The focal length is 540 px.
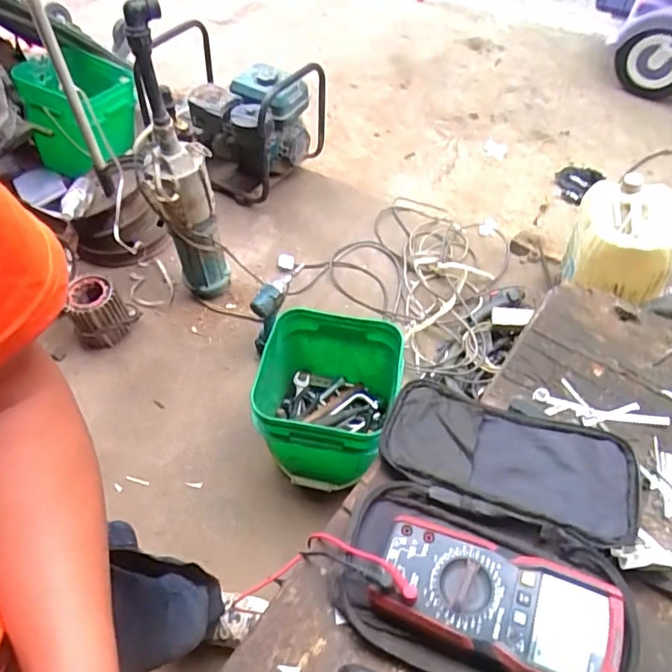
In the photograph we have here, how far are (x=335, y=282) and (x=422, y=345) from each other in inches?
12.16

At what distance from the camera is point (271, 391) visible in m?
1.158

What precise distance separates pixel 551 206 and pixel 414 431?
4.300 feet

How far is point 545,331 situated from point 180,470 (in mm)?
951

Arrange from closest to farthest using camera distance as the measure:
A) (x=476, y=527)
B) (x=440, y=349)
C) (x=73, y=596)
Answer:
1. (x=73, y=596)
2. (x=476, y=527)
3. (x=440, y=349)

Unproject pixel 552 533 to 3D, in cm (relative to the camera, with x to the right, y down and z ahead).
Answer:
(17.3, 15.8, 43.1)

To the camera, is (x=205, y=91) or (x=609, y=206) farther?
(x=205, y=91)

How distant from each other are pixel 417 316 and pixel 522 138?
0.811m

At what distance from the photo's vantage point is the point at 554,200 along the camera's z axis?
62.37 inches

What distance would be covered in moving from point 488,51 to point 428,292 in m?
1.057

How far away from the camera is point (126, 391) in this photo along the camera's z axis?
1.323 metres

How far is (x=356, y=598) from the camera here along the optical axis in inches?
16.77

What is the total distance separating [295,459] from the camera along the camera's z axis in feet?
3.753

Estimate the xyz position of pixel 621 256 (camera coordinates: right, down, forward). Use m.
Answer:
(0.565, -0.158, 1.070)

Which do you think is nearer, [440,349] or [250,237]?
[440,349]

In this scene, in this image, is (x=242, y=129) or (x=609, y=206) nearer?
(x=609, y=206)

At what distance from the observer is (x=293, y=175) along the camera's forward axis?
5.198 feet

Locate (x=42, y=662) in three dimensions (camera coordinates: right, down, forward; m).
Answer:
(-0.158, 0.175, 0.290)

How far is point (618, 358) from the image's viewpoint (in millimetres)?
522

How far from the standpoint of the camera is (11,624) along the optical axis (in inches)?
11.70

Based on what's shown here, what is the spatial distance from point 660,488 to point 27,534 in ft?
1.588

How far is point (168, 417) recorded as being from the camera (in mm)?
1302

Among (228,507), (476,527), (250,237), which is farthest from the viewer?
(250,237)
